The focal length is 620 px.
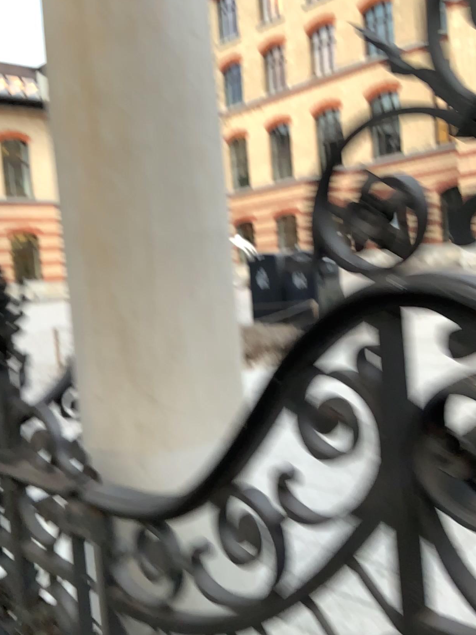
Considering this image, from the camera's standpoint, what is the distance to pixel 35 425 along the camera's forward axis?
44.4 inches

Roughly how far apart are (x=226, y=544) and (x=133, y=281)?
0.60m

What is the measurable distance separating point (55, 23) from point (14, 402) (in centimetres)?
77

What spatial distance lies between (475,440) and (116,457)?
937 mm

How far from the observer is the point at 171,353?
1283 millimetres

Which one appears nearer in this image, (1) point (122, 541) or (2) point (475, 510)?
(2) point (475, 510)

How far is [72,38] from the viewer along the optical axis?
1.24 metres

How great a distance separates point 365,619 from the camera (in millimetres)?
2472

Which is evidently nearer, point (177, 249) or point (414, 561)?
point (414, 561)

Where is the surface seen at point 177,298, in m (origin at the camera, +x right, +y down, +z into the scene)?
(-0.13, -0.04, 1.28)

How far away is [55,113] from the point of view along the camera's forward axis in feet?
4.26

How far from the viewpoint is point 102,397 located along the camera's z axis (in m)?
1.32

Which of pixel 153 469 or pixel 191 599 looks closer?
pixel 191 599

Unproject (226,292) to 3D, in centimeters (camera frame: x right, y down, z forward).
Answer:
(-2, -5, 132)

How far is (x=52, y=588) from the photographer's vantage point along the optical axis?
1157 mm

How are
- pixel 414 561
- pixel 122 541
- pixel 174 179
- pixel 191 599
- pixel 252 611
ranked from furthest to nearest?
pixel 174 179 > pixel 122 541 > pixel 191 599 > pixel 252 611 > pixel 414 561

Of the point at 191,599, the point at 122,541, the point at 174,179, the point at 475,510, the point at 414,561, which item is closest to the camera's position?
the point at 475,510

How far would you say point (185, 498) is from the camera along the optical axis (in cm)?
86

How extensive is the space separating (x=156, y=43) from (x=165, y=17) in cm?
6

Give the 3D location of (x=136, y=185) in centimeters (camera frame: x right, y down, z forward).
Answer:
(-21, -27, 125)

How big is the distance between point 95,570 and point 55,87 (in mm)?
949

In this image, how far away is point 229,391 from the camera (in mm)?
1346

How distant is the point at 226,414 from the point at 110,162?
585mm
